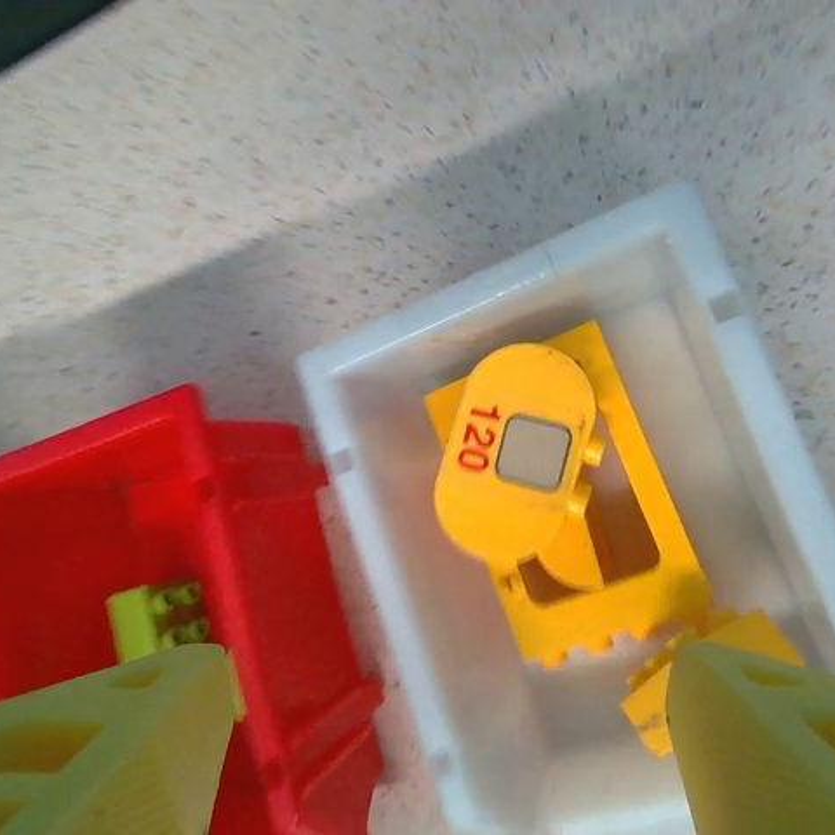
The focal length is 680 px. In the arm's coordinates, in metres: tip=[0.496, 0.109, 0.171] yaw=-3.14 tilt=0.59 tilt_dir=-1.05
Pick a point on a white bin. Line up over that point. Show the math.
White bin: pixel (533, 748)
Spot straight below the gripper: (576, 551)
Offset right in the image ~ -0.020 m
Offset up in the image ~ -0.073 m
Image right, in the arm's axes = (cos(yaw), sin(yaw)) = (cos(-3.14), sin(-3.14)) = (-1.000, -0.002)
Image up, in the arm's axes = (-sin(yaw), cos(yaw)) = (0.002, -1.000)
Move = offset right * image right + offset up * image up = -0.020 * (-1.000, -0.002) + (-0.073) * (0.002, -1.000) = (0.020, 0.073) m
Goal = tip + move = (0.496, 0.109) + (0.020, 0.073) = (0.516, 0.182) m
Distance to move = sqrt(0.020**2 + 0.073**2) = 0.076 m
Lined up already (within 0.02 m)? 0.076 >= 0.02, so no
